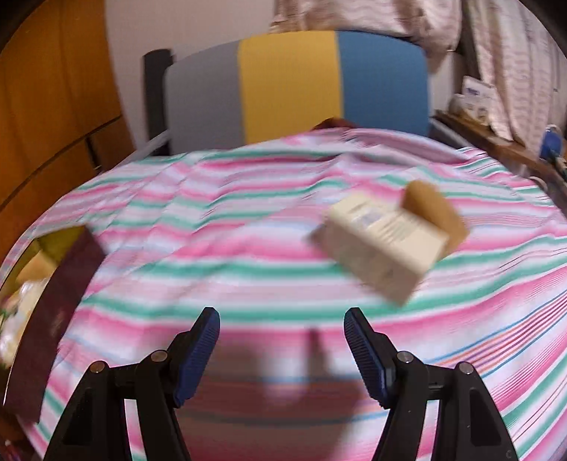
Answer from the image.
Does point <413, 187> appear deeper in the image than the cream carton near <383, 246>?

yes

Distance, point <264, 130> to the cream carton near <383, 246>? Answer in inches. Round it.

31 inches

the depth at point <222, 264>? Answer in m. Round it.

0.20 metres

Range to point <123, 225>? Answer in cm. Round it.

28 centimetres

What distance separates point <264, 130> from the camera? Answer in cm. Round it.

82 centimetres

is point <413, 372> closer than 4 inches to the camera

yes

